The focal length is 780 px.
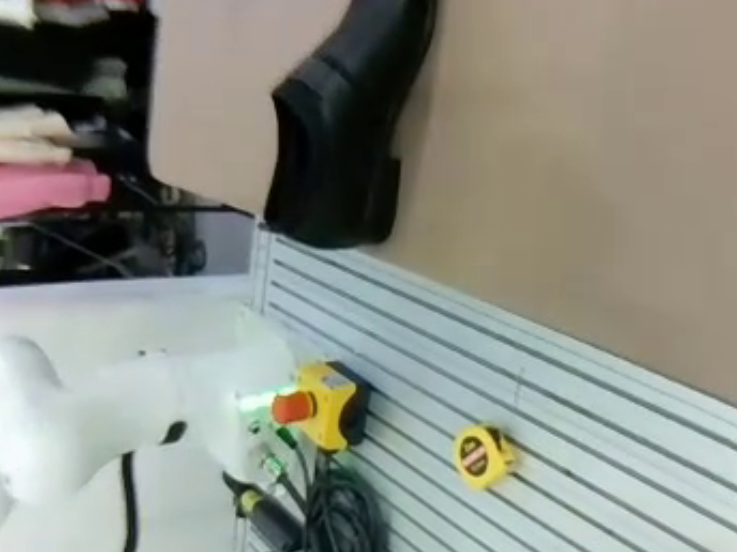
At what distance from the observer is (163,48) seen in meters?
1.004

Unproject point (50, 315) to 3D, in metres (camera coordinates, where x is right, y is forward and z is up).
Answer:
(-0.839, 1.934, -0.085)

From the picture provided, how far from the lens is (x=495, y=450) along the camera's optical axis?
0.698 metres

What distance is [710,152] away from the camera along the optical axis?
39.6cm

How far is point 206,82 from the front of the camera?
2.927 ft

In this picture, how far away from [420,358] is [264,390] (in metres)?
0.239

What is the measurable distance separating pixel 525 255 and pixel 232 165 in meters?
0.435

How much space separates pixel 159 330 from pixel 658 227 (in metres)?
1.872

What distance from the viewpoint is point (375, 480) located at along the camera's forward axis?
891 mm

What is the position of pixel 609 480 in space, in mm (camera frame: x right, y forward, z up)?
(204, 619, -171)

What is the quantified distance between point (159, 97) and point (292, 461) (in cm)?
51.5

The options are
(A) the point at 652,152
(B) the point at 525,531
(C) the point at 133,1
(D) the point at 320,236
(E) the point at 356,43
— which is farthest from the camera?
(C) the point at 133,1

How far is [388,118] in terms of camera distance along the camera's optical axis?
58.3 cm

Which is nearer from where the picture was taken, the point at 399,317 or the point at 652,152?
the point at 652,152

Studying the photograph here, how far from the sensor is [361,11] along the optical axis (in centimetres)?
55.6

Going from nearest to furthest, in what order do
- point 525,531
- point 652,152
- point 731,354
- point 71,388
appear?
point 731,354 → point 652,152 → point 525,531 → point 71,388

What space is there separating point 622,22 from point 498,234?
0.168m

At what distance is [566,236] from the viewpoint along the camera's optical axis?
48.1 centimetres

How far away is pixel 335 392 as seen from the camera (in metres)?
0.863

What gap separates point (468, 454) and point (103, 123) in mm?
1559

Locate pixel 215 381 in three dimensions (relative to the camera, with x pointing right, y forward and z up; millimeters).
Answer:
(-189, 933, -127)

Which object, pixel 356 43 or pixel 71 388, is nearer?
pixel 356 43
